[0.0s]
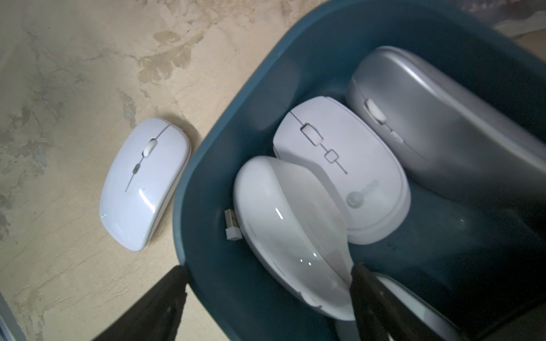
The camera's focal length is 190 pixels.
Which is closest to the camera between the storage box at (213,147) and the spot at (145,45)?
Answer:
storage box at (213,147)
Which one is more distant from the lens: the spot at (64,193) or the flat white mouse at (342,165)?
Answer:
spot at (64,193)
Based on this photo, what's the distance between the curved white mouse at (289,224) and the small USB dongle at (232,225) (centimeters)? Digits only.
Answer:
4.3
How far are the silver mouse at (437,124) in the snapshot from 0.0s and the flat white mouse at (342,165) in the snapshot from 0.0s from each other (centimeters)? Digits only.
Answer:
4.8
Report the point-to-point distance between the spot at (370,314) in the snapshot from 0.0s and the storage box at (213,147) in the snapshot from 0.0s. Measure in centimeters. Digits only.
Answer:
10.0
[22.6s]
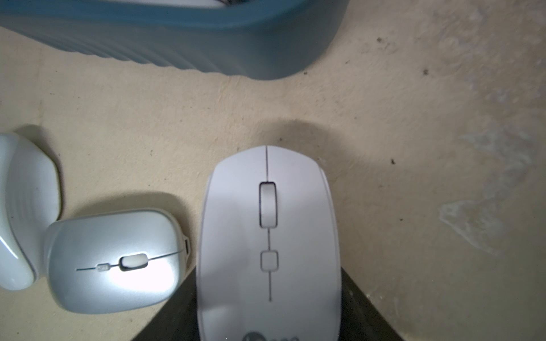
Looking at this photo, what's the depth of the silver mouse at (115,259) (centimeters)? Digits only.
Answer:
11.6
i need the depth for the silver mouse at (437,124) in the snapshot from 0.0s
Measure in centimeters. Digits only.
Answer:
9.6
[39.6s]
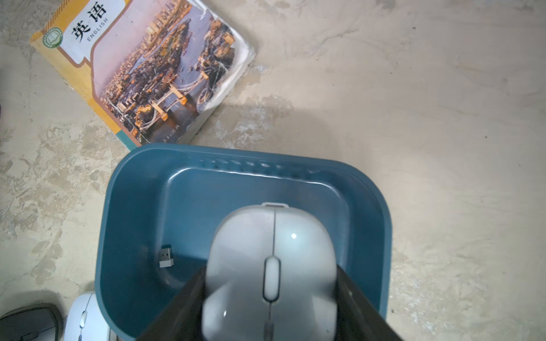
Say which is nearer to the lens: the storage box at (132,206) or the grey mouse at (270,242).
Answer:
grey mouse
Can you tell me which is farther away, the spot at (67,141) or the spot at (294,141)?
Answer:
spot at (67,141)
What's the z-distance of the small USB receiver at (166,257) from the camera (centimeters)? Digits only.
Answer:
22.8
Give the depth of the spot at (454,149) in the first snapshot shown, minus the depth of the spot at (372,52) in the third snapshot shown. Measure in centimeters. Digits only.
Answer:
-12.2
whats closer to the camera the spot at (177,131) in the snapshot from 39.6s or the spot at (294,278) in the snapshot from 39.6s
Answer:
spot at (294,278) in the snapshot from 39.6s
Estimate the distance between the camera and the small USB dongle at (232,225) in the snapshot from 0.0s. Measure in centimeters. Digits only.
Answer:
12.5
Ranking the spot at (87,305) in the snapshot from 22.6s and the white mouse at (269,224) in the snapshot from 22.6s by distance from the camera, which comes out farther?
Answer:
spot at (87,305) in the snapshot from 22.6s
